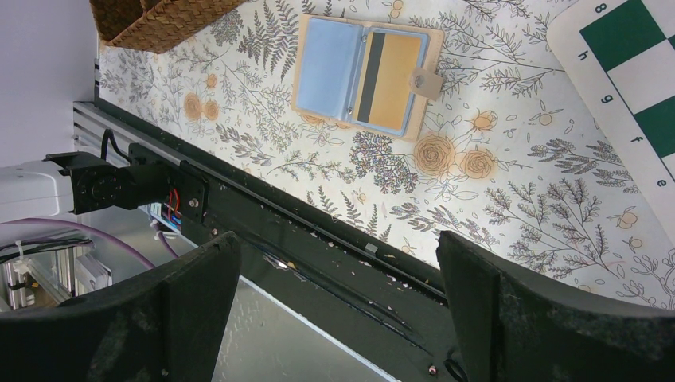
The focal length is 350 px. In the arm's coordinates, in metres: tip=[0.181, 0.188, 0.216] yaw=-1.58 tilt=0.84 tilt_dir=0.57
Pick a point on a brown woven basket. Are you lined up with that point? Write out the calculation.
Brown woven basket: pixel (148, 25)
Where the gripper would land if lowered straight down: (457, 174)
Offset right in the picture ≈ -0.350 m
Offset up in the picture ≈ 0.167 m
Picture right, in the arm's axes = (cos(yaw), sin(yaw)) = (cos(-1.58), sin(-1.58)) = (-0.009, -1.000)
Picture up, in the arm's axes = (-sin(yaw), cos(yaw)) = (1.000, -0.009)
Move = offset right · picture right + offset up · picture up = -0.350 · (-0.009, -1.000) + 0.167 · (1.000, -0.009) = (0.170, 0.348) m
Target = tip + move = (0.181, 0.188) + (0.170, 0.348) = (0.351, 0.536) m
Length of the move = √(0.170² + 0.348²) = 0.387 m
Lined up (within 0.02 m)? 0.387 ≥ 0.02, so no
